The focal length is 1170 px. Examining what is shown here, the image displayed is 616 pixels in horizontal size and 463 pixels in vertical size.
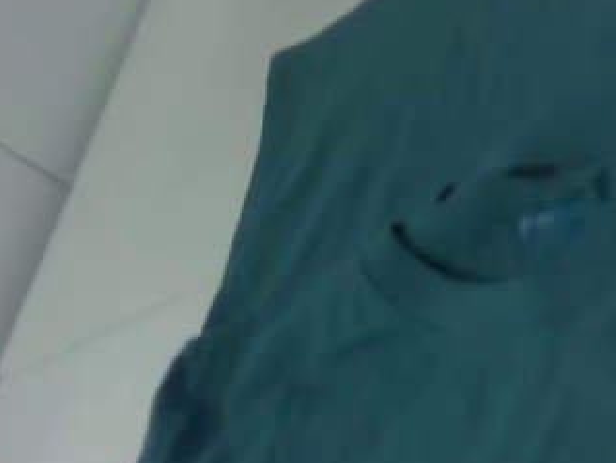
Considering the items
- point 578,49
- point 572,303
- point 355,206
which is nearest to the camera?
point 572,303

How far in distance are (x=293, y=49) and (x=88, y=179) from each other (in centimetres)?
32.8

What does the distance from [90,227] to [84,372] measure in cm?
19.9

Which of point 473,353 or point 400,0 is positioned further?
point 400,0

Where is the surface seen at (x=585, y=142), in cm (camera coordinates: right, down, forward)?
(11.2, -3.6, 48.7)

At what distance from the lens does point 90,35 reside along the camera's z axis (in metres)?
1.149

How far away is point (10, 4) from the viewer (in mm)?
1095

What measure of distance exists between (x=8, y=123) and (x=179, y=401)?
1.743ft

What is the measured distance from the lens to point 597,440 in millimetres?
398

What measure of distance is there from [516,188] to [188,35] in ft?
1.937

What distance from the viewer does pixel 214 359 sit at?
2.122ft

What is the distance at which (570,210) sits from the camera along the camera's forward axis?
471 millimetres

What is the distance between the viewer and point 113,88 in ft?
3.797

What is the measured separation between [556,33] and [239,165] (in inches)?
11.25

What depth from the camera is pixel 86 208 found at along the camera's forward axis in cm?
101.9

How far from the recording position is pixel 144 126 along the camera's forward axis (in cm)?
100.7

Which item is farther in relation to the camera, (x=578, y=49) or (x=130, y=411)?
(x=130, y=411)

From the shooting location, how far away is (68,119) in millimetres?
1118

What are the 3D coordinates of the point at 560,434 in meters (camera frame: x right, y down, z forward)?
(0.085, 0.069, 0.412)

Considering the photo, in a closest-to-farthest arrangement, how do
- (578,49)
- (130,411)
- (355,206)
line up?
(578,49) < (355,206) < (130,411)

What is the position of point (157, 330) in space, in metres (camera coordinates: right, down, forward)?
(-0.096, 0.063, 0.746)

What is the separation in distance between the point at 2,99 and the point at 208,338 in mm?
507

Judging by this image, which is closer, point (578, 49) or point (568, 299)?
point (568, 299)
